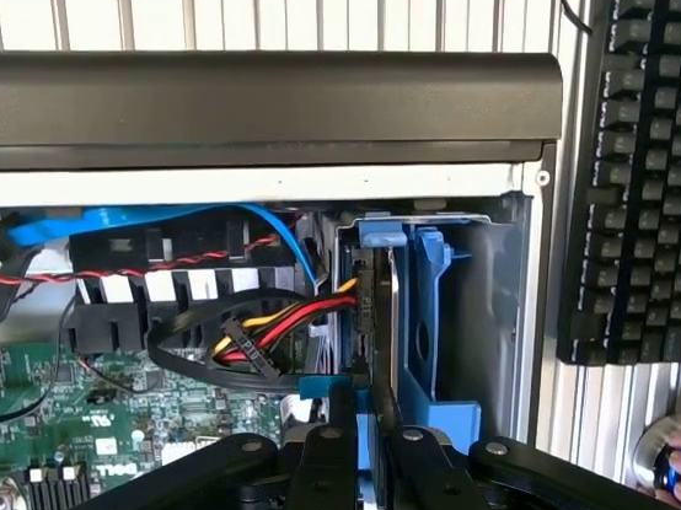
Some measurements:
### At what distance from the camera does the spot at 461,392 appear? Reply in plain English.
I'd estimate 9.6 inches.

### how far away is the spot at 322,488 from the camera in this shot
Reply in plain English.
3.3 inches.

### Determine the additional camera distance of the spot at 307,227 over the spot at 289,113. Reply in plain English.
The spot at 307,227 is 4.4 inches farther back.

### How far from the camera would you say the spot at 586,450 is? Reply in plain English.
I'd estimate 15.5 inches.

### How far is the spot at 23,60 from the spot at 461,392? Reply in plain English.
approx 9.0 inches

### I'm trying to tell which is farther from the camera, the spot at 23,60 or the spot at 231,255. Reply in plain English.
The spot at 231,255 is the more distant one.

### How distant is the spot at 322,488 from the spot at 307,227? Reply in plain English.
Looks like 7.5 inches.

